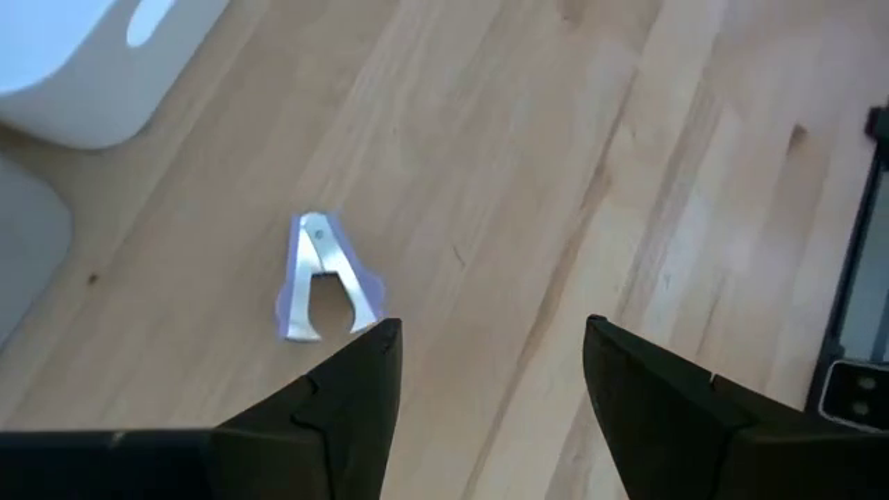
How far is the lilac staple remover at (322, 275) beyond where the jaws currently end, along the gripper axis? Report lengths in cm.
8.2
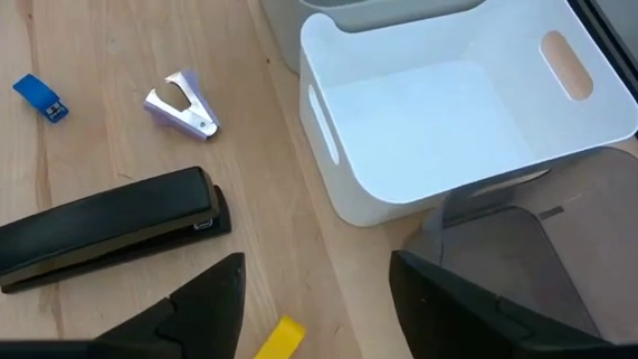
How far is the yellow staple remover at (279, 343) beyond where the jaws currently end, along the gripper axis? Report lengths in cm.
8.2
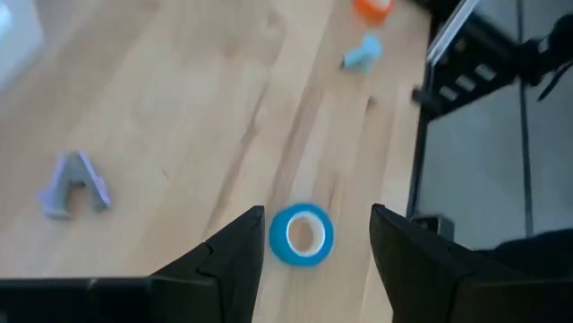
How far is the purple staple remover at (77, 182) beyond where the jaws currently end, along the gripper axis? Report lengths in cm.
11.5
